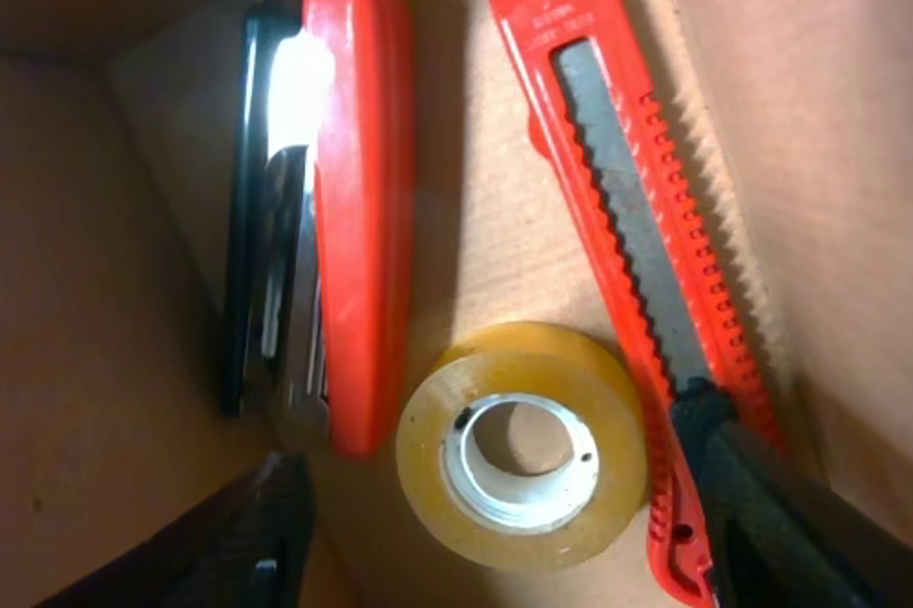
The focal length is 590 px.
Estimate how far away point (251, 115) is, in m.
0.125
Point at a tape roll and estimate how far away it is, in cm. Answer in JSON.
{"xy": [519, 523], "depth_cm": 13.6}
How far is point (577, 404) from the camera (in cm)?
12.7
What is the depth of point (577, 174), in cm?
12.1
